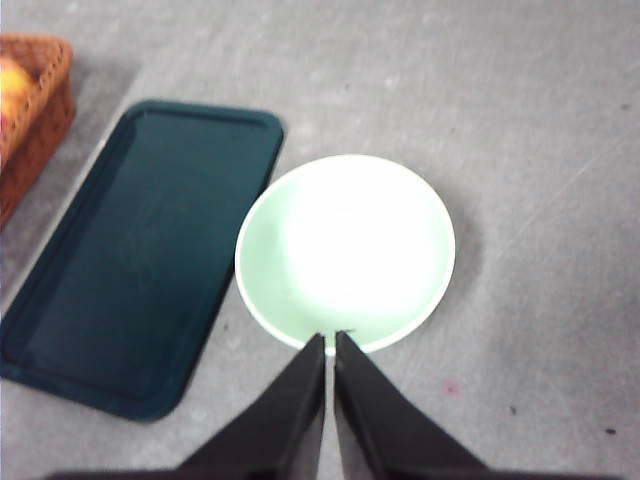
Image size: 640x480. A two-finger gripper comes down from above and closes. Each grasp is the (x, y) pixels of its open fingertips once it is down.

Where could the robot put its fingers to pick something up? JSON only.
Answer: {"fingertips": [[233, 291], [283, 278]]}

